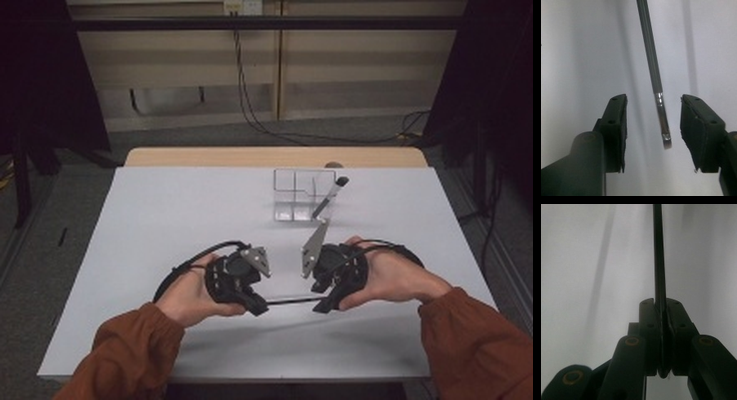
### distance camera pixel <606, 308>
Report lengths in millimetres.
It's roughly 158 mm from the lens.

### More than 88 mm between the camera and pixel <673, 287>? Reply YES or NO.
YES

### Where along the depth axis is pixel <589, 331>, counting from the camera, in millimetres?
Close to 152 mm.

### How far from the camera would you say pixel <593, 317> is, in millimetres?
The camera is 155 mm from pixel <593, 317>.

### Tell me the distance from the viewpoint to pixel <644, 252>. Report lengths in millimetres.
Roughly 174 mm.

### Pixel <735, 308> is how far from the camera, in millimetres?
Somewhere near 173 mm.

